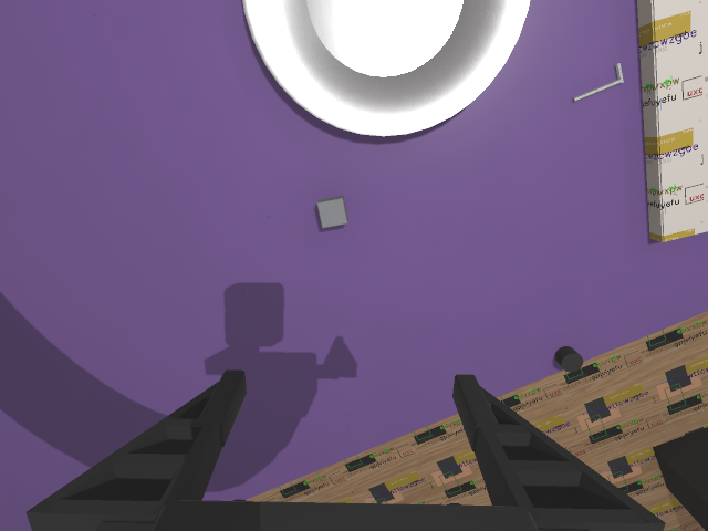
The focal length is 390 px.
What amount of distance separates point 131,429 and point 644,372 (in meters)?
1.442

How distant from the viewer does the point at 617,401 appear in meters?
1.277

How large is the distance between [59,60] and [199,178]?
0.128 m

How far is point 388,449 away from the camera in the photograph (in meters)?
1.342

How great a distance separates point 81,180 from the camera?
12.44 inches

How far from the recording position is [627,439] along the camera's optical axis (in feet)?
4.335

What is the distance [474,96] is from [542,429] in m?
1.350

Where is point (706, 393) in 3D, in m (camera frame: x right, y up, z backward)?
(1.142, -0.414, -1.265)

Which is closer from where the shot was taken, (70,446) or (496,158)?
(496,158)

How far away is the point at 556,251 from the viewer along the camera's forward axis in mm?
330

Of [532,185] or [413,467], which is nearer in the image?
[532,185]

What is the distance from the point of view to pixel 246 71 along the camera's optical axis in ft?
0.955

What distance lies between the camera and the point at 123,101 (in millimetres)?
298

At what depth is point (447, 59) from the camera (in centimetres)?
28.1

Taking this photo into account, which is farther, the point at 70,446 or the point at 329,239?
the point at 70,446

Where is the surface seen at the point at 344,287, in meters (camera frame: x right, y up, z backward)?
(-0.008, -0.019, -0.341)

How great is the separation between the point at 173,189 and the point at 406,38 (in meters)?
0.214

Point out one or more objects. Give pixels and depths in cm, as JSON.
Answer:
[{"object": "hex key", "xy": [604, 86], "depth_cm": 28.9}, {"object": "cap", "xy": [569, 358], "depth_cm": 34.5}, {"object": "cube", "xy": [332, 211], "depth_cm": 30.1}]
